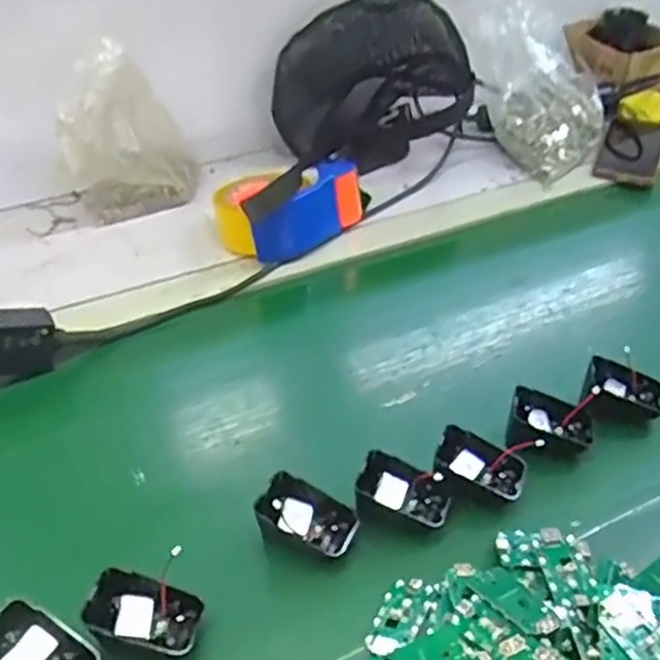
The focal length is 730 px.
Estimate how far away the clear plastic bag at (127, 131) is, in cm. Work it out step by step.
Edges: (87, 50), (187, 202)
True size ≈ 19.8 cm
Apparent size = √((187 - 87)² + (202 - 50)²) = 182 px
Depth = focal length × true size / apparent size = 730 × 19.8 / 182 = 79.4 cm
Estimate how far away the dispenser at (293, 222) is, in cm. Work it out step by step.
Edges: (217, 230), (364, 199)
True size ≈ 16.2 cm
Apparent size = √((364 - 217)² + (230 - 199)²) = 150 px
Depth = focal length × true size / apparent size = 730 × 16.2 / 150 = 78.8 cm
